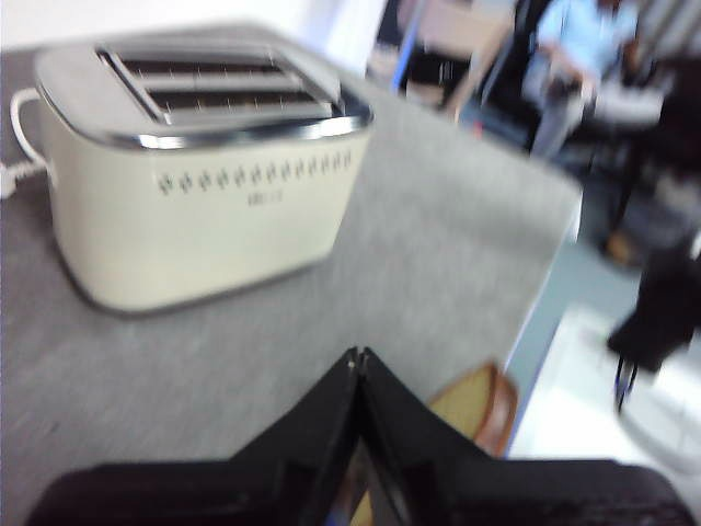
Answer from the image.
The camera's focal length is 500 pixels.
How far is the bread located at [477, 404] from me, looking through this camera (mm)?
About 296 mm.
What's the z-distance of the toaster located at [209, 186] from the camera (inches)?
13.9 in, roughly.
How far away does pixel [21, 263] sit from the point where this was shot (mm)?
Around 423 mm.
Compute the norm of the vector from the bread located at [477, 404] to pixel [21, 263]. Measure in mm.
About 387 mm.
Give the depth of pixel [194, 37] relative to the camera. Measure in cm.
Maybe 87.2 cm.
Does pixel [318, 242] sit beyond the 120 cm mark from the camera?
No.
